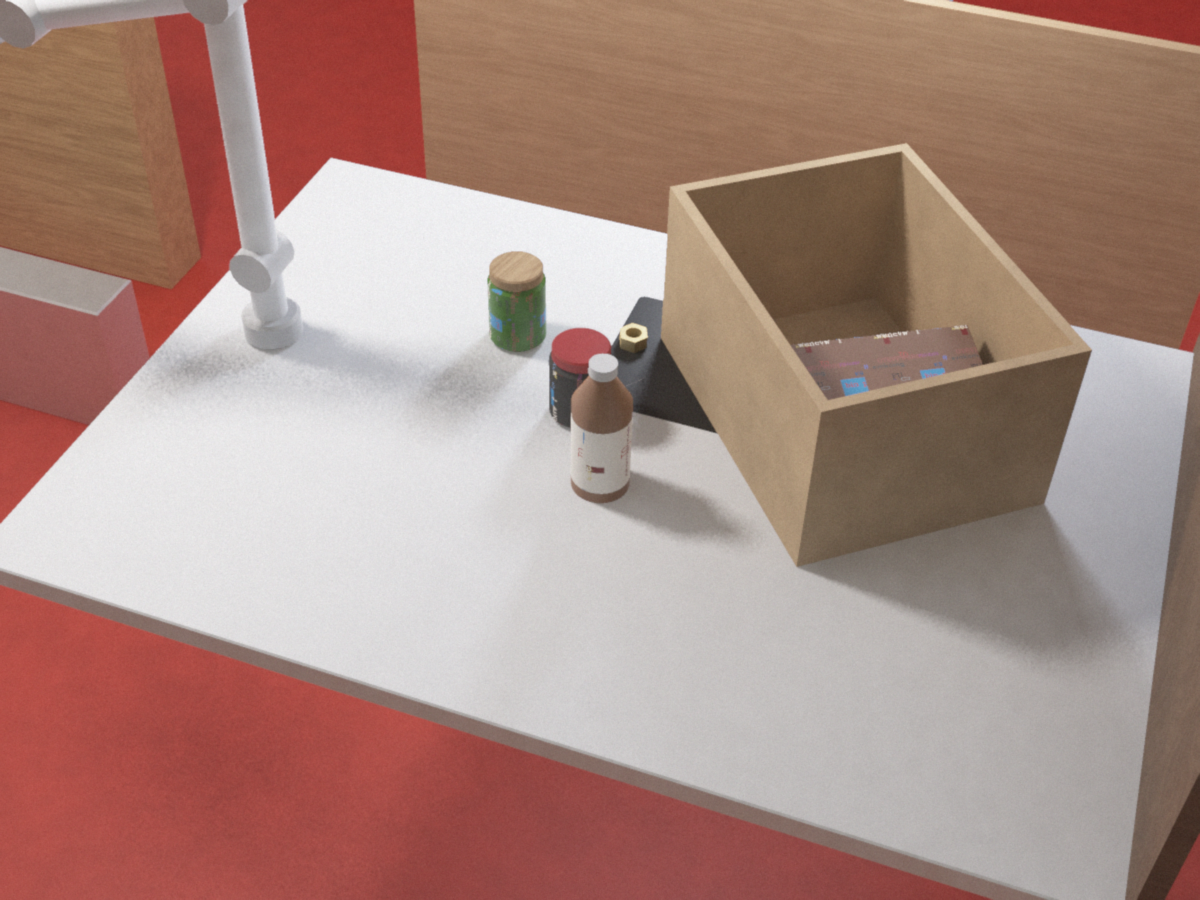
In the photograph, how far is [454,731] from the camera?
260.5 centimetres

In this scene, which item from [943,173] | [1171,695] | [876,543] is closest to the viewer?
[1171,695]

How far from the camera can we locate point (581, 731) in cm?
145.7

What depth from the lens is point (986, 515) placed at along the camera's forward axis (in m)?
1.668

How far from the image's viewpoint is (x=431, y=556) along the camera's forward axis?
1.616 metres

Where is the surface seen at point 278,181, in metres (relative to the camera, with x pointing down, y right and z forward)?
(-0.664, -0.796, 3.794)

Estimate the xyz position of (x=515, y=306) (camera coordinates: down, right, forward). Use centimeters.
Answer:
(-16.9, -10.0, 180.7)

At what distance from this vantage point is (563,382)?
171.4 cm

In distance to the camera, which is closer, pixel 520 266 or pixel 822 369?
pixel 822 369

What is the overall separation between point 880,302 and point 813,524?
0.467 metres

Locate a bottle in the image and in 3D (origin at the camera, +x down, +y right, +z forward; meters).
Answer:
[601, 433], at (-0.017, 0.002, 1.606)

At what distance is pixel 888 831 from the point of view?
54.48 inches

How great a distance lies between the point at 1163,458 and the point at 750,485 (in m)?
0.479

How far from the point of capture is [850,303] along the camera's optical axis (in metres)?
1.939

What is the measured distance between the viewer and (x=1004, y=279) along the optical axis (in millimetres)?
1644

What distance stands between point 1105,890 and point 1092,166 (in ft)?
3.672

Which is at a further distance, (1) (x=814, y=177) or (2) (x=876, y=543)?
(1) (x=814, y=177)

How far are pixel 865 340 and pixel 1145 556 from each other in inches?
14.81
